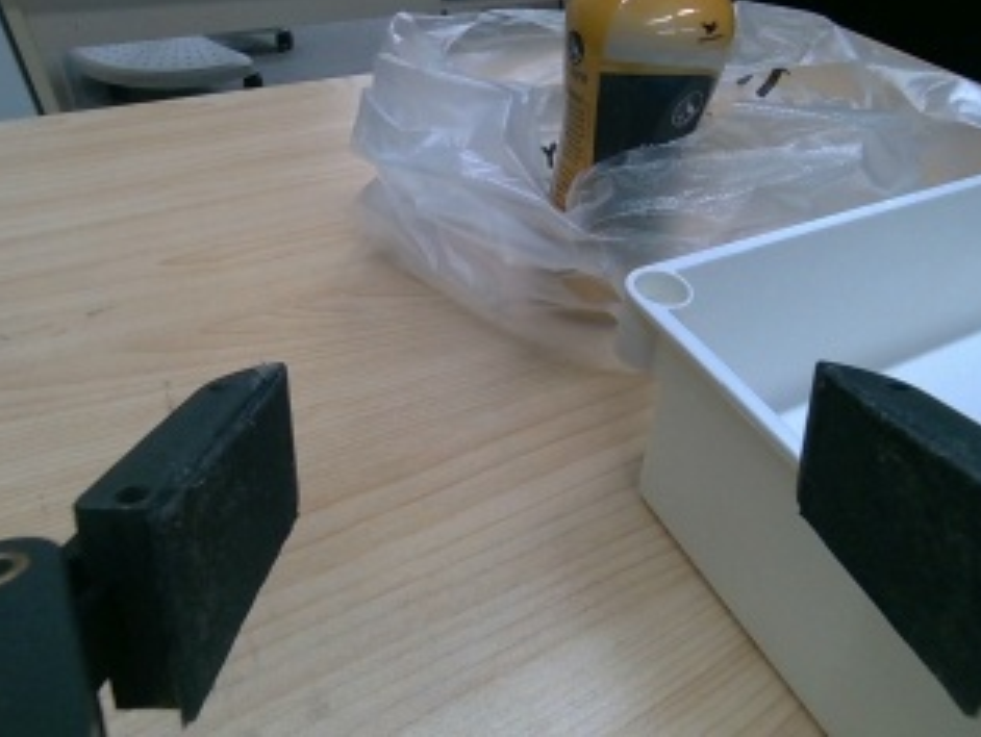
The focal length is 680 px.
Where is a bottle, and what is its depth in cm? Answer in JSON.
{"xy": [651, 35], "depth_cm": 21.6}
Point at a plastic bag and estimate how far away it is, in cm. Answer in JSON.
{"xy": [838, 126], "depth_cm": 22.4}
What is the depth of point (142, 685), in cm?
6.8
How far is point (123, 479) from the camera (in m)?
0.068
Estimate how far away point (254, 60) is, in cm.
191.5
